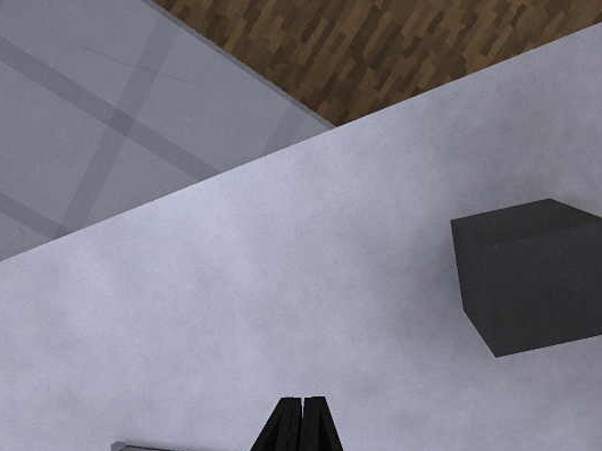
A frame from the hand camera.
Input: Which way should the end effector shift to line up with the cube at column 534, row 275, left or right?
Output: right
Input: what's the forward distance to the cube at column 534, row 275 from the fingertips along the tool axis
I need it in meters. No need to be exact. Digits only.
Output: 0.04
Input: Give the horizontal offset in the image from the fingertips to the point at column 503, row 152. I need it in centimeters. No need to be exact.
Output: right by 8
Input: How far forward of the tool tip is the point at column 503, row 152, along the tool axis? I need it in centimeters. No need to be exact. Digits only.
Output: 8
